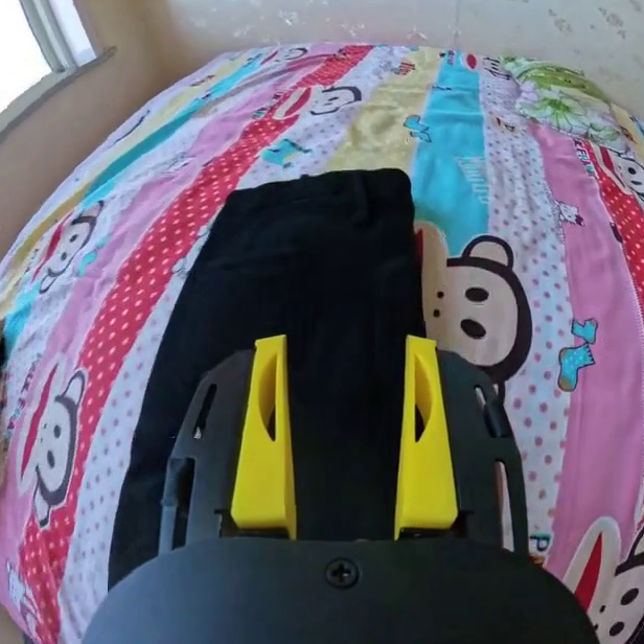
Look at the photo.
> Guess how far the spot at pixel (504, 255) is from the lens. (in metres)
0.279 metres.
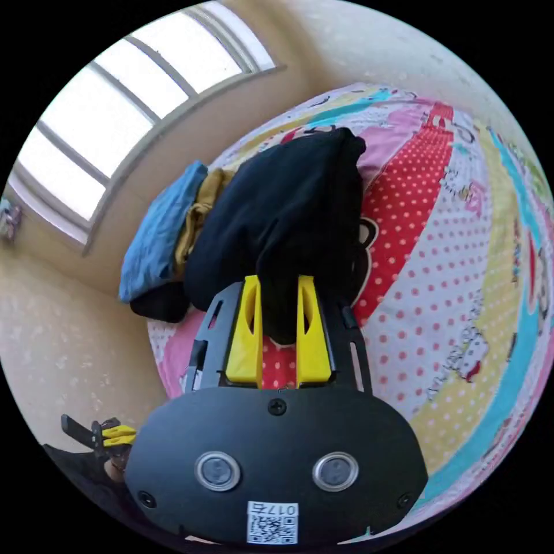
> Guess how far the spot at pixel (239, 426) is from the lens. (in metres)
0.038 metres.
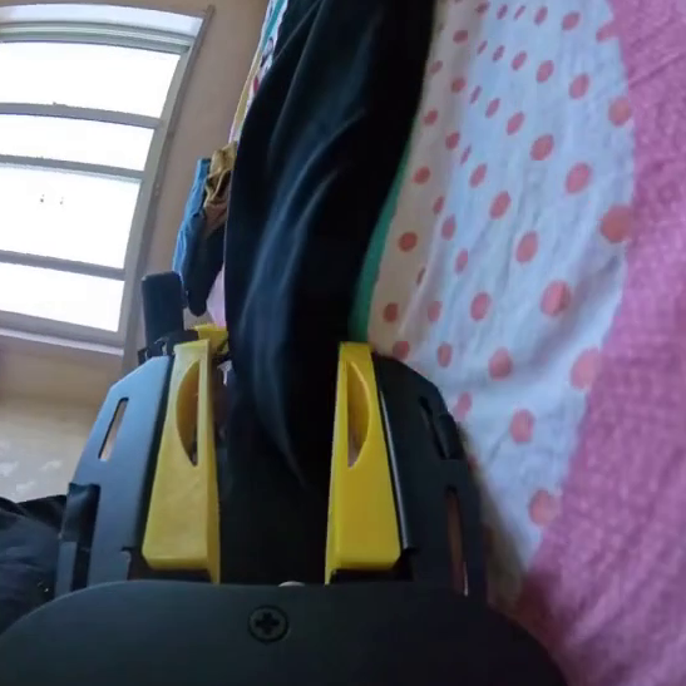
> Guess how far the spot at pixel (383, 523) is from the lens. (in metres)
0.067 metres.
